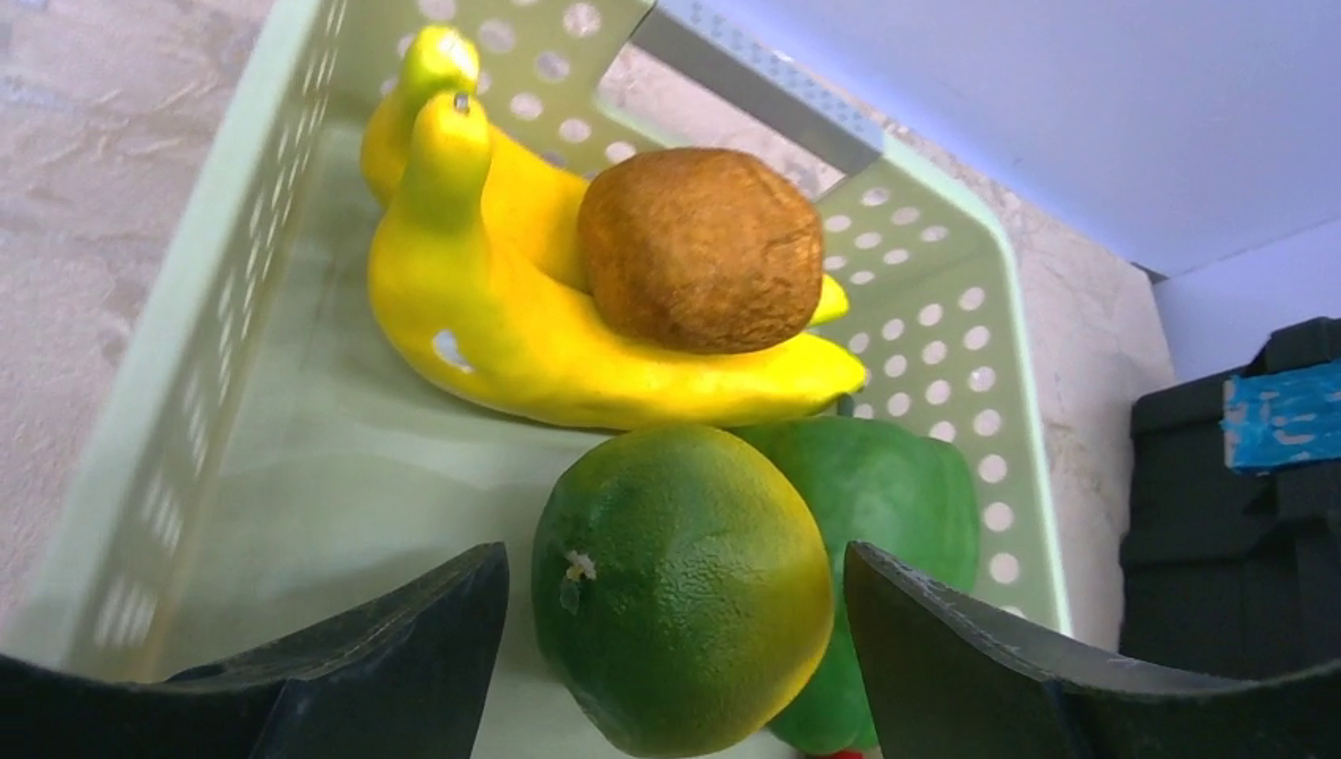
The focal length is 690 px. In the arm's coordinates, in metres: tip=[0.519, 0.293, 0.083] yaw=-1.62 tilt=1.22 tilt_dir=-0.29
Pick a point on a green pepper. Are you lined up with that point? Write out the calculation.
Green pepper: pixel (881, 481)
Going straight down, the gripper lands at: (671, 557)
Offset right in the image ≈ 0.057 m
Offset up in the image ≈ 0.023 m
Image right, in the arm's axes = (cos(yaw), sin(yaw)) = (cos(-1.62), sin(-1.62)) = (-0.049, -0.999)
Image up, in the arm's axes = (-sin(yaw), cos(yaw)) = (0.999, -0.049)
Move = offset right * image right + offset up * image up = 0.057 * (-0.049, -0.999) + 0.023 * (0.999, -0.049) = (0.020, -0.058) m
Target = tip + move = (0.519, 0.293) + (0.020, -0.058) = (0.539, 0.235) m
Distance to move = sqrt(0.020^2 + (-0.058)^2) = 0.061 m
Lined up (within 0.02 m)? 0.061 >= 0.02, so no
